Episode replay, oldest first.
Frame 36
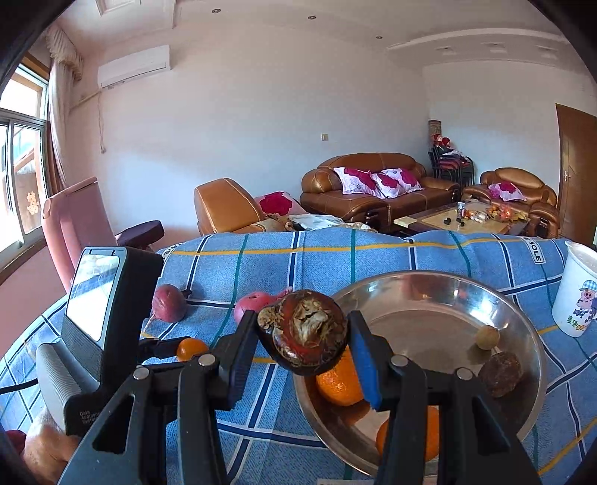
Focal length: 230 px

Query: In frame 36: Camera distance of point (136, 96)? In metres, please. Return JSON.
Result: {"estimate_m": 1.43}
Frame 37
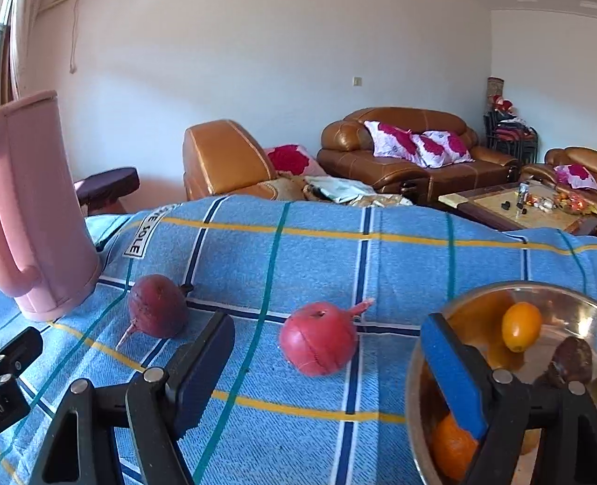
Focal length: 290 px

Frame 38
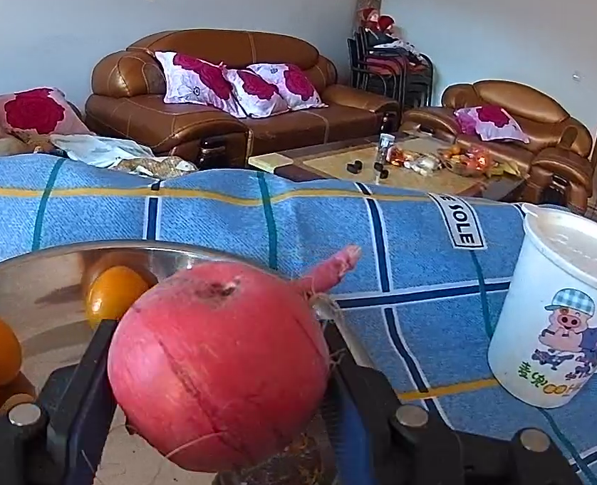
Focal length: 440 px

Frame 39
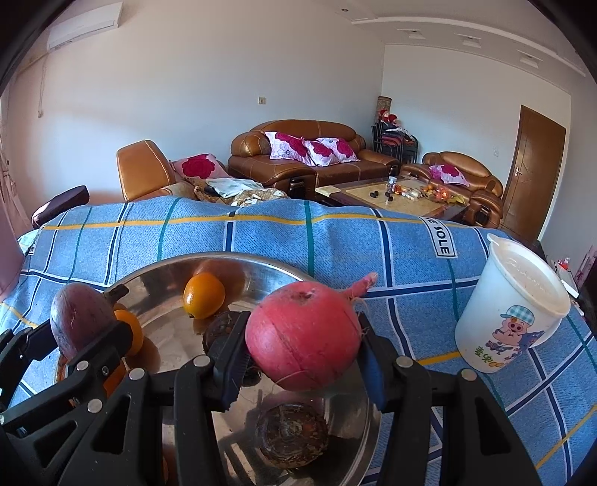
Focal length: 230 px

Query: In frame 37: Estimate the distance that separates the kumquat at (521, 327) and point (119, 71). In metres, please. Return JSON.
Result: {"estimate_m": 2.52}
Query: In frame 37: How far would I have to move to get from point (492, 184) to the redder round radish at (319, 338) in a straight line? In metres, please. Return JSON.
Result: {"estimate_m": 3.02}
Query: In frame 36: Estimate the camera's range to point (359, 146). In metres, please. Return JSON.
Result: {"estimate_m": 2.81}
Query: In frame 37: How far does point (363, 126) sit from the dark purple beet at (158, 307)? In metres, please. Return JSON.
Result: {"estimate_m": 2.43}
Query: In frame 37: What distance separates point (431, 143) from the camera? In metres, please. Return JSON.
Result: {"estimate_m": 2.27}
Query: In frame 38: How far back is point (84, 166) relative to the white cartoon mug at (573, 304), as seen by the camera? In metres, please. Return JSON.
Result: {"estimate_m": 0.09}
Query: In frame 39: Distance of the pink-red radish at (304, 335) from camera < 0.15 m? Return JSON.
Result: {"estimate": true}
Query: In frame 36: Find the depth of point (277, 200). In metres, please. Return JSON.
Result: {"estimate_m": 1.93}
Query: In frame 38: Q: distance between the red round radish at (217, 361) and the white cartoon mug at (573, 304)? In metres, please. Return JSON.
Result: {"estimate_m": 0.20}
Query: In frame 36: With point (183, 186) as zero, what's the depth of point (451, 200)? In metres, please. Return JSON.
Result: {"estimate_m": 0.59}
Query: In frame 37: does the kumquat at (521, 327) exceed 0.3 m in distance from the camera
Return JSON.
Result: {"estimate": false}
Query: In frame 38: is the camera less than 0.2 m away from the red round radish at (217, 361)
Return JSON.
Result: {"estimate": true}
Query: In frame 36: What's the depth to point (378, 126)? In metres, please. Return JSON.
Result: {"estimate_m": 2.85}
